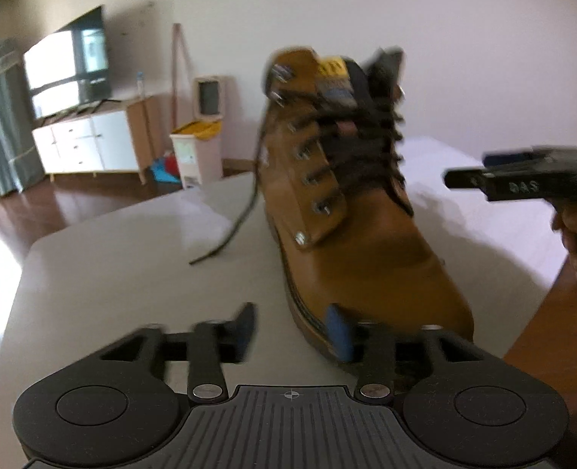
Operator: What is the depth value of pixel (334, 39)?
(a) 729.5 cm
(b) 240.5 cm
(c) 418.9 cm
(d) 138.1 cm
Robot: (d)
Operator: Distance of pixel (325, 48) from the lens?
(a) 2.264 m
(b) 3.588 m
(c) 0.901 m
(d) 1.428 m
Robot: (d)
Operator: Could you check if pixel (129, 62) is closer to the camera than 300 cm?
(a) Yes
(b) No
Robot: (a)
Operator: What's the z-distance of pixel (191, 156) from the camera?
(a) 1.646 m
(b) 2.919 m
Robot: (a)
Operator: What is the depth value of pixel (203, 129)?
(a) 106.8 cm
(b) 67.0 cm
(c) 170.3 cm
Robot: (c)
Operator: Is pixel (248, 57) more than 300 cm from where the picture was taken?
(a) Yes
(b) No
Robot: (b)
